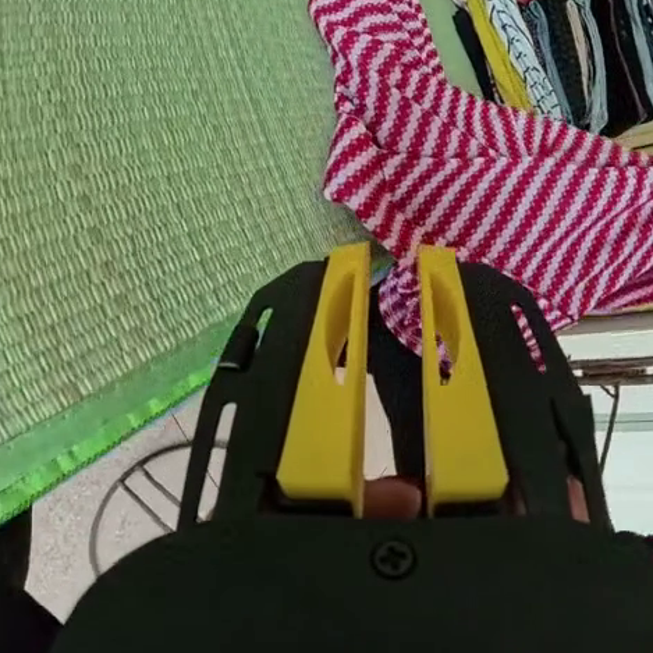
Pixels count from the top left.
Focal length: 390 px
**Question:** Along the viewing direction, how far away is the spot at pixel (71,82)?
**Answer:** I'd estimate 0.195 metres.

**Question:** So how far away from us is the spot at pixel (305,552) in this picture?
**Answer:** Maybe 0.055 metres.

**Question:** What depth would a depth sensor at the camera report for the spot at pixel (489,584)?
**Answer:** It's about 0.048 metres away.

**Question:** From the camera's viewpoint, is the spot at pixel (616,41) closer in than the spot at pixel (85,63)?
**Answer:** No.

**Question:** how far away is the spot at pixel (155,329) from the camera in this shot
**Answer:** I'd say 0.234 metres.

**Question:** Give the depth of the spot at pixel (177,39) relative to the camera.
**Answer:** About 0.248 metres.

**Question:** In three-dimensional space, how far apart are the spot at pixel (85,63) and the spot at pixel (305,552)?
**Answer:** It's about 0.298 metres.

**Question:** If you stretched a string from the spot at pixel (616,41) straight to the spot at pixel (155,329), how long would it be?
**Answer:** ~1.750 metres

